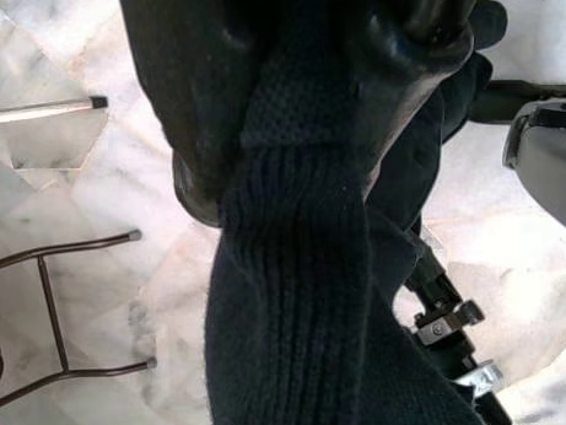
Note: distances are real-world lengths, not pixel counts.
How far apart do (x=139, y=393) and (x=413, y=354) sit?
147.1cm

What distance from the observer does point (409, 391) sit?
3.31 inches

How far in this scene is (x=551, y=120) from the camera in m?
0.458

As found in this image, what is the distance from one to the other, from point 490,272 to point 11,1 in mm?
1090

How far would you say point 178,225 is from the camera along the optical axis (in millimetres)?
1113

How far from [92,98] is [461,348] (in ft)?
3.001

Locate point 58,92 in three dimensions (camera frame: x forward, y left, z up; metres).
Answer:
(1.048, 0.489, 0.260)

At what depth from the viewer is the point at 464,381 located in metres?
0.306

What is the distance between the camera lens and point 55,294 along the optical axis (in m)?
1.325

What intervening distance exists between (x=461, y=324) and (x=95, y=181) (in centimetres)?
97.5

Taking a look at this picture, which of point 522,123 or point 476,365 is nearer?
point 476,365

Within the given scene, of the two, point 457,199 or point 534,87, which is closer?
point 534,87

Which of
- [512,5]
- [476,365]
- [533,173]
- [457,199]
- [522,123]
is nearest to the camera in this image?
[476,365]

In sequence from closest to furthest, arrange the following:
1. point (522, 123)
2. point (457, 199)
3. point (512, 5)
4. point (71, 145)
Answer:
point (522, 123) < point (512, 5) < point (457, 199) < point (71, 145)

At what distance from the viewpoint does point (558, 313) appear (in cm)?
93.7

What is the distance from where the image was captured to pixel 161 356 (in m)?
1.307

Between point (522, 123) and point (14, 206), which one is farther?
point (14, 206)

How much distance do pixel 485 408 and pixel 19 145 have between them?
1153mm

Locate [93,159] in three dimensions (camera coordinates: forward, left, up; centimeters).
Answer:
(109.4, 43.0, 12.1)

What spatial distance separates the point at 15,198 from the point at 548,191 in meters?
1.197

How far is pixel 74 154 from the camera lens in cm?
110.3

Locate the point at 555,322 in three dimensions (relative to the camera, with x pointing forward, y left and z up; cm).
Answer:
(94.4, -50.8, -20.7)

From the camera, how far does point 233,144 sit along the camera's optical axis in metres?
0.067
